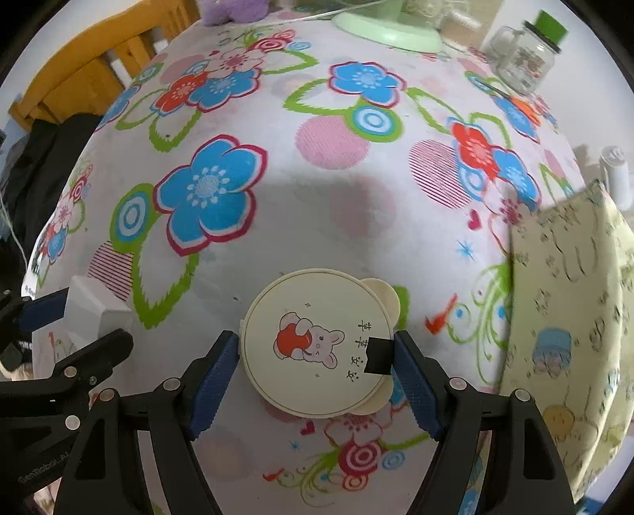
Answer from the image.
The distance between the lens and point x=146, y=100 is 16.8 centimeters.
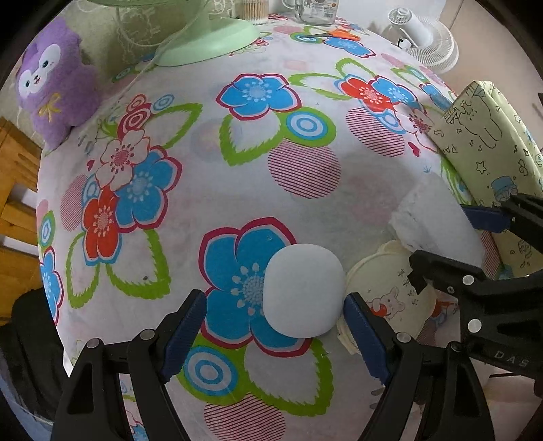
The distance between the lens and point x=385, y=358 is 6.1 centimeters.
